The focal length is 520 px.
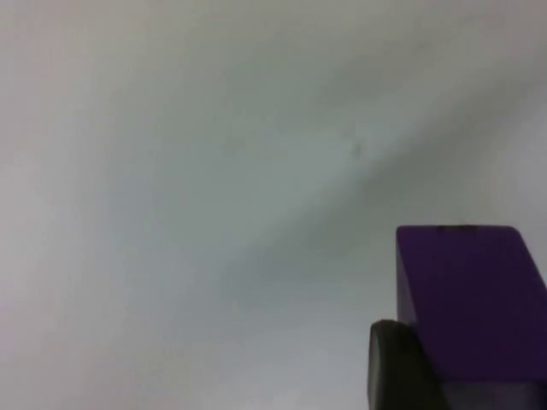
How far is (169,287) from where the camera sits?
0.871 ft

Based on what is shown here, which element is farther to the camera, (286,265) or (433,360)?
(286,265)

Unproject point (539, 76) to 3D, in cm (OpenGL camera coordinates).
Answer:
(13.4, 7.2, -26.3)

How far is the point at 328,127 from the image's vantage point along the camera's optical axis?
269 mm

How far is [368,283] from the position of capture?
0.852ft

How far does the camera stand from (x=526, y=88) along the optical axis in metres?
0.263

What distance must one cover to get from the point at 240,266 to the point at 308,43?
0.121 meters

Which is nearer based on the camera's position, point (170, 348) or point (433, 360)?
point (433, 360)

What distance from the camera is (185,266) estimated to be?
266 millimetres

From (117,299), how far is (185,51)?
5.29 inches

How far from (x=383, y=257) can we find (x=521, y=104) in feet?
0.340

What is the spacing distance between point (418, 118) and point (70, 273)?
194 mm

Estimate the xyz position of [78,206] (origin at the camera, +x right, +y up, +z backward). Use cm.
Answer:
(-10.1, 0.7, -27.3)

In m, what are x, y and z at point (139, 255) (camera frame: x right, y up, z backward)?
(-0.068, -0.019, -0.268)

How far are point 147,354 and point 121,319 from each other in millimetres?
22

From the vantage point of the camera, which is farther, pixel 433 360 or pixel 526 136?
pixel 526 136

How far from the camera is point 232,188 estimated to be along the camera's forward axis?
0.269 m

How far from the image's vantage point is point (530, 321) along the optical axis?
0.349ft

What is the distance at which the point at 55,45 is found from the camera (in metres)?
0.282

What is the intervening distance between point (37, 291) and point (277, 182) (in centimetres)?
13.5

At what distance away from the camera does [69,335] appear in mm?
265
